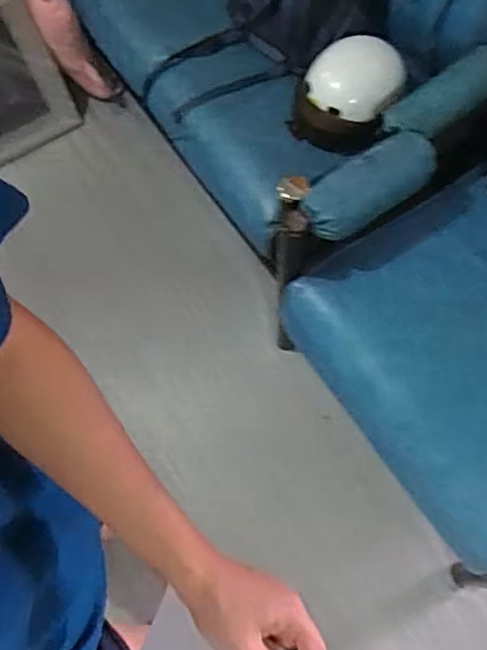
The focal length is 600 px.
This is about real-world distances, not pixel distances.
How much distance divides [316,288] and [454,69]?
0.470 metres

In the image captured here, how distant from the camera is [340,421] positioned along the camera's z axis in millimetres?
1438

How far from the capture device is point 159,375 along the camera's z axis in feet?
5.038

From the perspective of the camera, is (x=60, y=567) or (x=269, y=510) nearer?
(x=60, y=567)

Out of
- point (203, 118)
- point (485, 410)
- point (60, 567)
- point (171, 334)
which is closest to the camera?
point (60, 567)

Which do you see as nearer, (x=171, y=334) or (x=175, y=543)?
(x=175, y=543)

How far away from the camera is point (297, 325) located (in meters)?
1.122

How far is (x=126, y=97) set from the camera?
5.861 feet

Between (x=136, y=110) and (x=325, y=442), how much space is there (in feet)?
3.633

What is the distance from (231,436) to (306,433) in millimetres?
180

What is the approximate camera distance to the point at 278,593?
0.490m

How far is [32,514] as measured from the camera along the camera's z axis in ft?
1.700

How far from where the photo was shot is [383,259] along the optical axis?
3.637 ft

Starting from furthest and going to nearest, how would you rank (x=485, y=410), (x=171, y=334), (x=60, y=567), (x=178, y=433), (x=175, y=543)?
(x=171, y=334)
(x=178, y=433)
(x=485, y=410)
(x=60, y=567)
(x=175, y=543)

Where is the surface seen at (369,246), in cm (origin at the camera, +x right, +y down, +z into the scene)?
(24.0, -15.0, 112.3)

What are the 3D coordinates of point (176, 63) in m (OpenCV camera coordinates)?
(-0.151, -0.599, 1.366)

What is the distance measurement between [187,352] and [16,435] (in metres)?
1.103

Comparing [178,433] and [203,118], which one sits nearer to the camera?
[203,118]

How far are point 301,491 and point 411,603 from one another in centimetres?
32.4

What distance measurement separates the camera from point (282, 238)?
4.048ft

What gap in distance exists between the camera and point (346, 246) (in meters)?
1.133

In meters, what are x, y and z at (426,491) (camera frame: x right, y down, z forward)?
(0.308, 0.278, 1.011)

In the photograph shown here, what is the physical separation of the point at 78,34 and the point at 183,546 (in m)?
1.453
